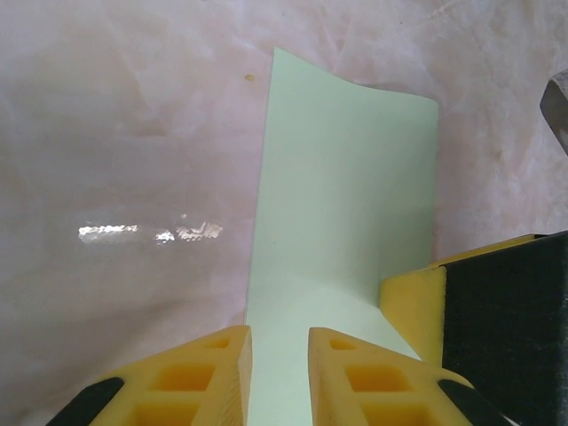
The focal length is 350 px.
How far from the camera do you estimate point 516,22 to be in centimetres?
25.4

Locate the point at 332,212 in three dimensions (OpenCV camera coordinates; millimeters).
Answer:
(22, -1, 144)

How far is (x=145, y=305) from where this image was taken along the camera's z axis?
100mm

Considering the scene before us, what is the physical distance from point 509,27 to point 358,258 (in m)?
0.22

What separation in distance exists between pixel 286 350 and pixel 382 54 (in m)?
0.14

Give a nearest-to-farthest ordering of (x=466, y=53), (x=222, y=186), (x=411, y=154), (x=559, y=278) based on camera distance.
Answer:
(x=559, y=278)
(x=222, y=186)
(x=411, y=154)
(x=466, y=53)

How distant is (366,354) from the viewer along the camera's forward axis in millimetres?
74

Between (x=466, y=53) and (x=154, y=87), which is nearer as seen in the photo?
(x=154, y=87)

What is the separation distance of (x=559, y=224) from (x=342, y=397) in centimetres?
36.5

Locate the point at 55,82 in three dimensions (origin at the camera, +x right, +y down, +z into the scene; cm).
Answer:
(-5.5, -3.3, 8.5)

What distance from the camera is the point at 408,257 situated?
17.7 centimetres

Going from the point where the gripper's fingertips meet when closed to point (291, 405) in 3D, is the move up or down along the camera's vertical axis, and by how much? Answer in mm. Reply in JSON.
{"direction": "down", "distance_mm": 38}

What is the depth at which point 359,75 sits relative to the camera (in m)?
0.15

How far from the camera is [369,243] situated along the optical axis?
0.16 metres

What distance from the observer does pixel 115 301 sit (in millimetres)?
95

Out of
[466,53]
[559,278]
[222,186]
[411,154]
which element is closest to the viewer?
[559,278]

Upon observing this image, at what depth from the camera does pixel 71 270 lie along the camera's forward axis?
0.09 meters

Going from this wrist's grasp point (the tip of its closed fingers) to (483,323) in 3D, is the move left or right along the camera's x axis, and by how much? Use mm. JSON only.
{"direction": "right", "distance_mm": 56}

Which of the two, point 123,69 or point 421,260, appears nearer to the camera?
point 123,69

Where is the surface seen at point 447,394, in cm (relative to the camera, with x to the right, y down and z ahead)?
(2.9, 3.1, 6.0)

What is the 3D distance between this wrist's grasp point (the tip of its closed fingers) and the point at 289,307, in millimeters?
38

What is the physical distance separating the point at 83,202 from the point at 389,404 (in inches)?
3.29

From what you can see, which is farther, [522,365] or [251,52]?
[251,52]

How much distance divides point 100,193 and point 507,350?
4.57 inches

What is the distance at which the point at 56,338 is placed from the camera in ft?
0.28

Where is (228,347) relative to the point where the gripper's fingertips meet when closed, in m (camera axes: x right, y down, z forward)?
(-0.012, -0.005, -0.016)

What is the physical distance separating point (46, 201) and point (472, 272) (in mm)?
113
